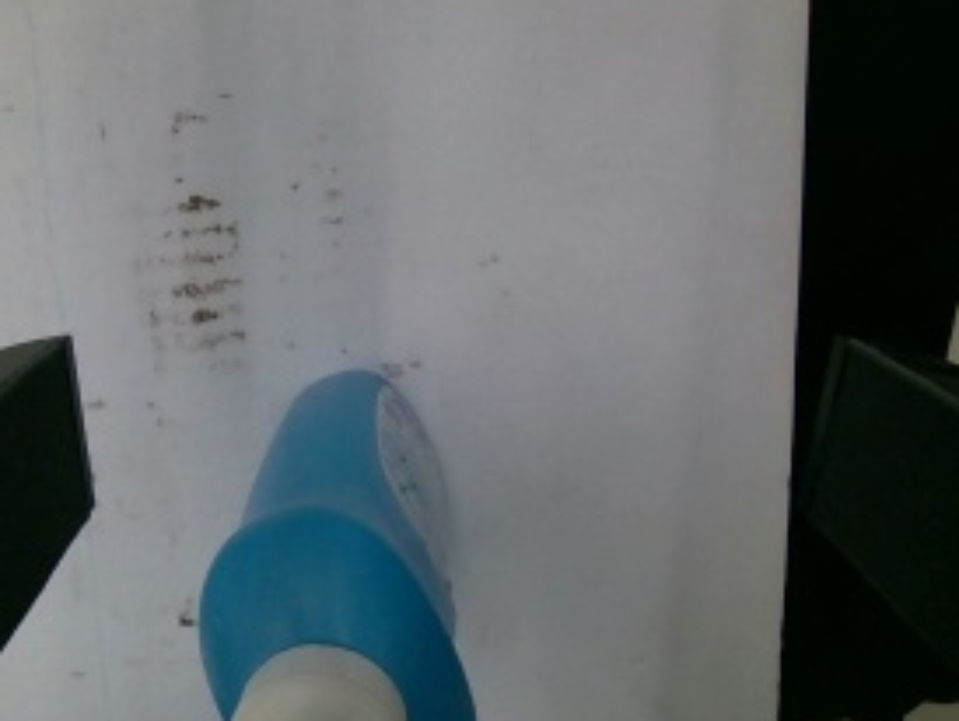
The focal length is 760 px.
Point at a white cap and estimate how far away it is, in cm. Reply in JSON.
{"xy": [320, 719], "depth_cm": 12.8}
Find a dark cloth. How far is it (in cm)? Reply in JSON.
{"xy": [957, 22], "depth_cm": 36.9}
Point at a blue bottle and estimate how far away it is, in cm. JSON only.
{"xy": [330, 614], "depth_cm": 14.9}
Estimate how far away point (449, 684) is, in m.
0.16
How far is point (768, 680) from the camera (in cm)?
33.0
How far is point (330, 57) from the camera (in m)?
0.30
